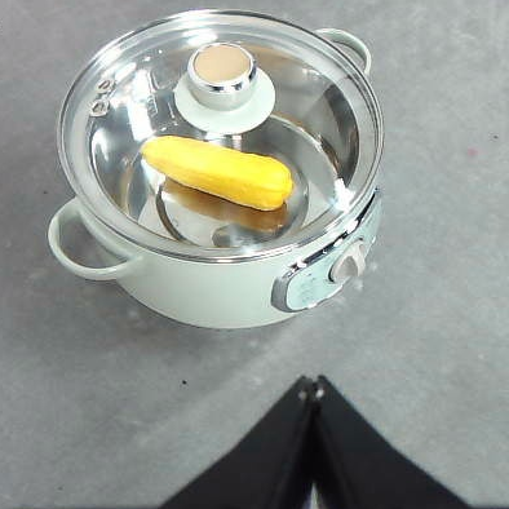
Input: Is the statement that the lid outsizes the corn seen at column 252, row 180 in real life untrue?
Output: no
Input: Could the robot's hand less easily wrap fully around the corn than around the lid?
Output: no
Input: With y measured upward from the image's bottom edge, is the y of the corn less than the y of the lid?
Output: yes
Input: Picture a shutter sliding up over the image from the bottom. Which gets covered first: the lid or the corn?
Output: the corn
